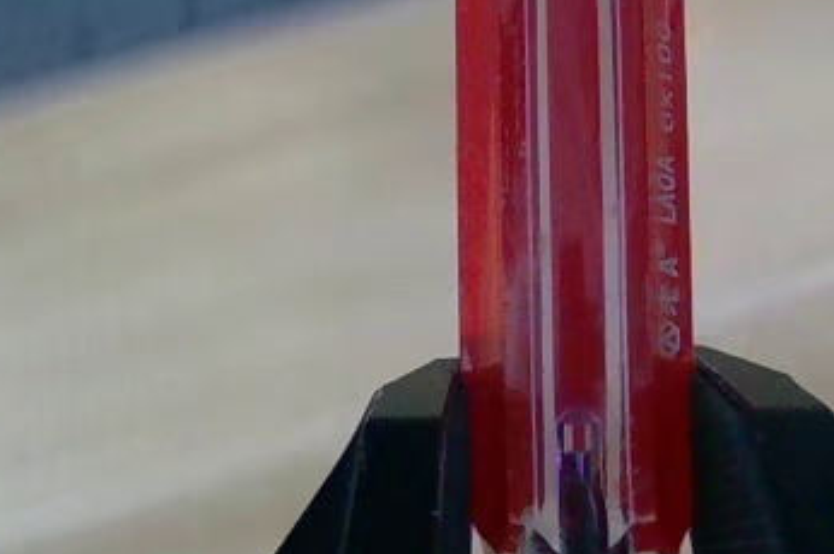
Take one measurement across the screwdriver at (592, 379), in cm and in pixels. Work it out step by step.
Physical span ≈ 2.2 cm
Edge pixels: (466, 382), (690, 378)
Span in the image = √((690 − 466)² + (382 − 378)²) = 224 px
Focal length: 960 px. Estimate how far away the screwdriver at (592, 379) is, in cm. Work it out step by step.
Distance from the camera = focal length × physical span / span in the image = 960 × 2.2 / 224 = 9.4 cm
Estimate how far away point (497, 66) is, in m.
0.097
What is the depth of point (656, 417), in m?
0.093
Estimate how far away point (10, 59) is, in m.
0.221
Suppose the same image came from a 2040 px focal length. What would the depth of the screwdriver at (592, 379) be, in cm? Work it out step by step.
Distance from the camera = focal length × physical span / span in the image = 2040 × 2.2 / 224 = 20.0 cm
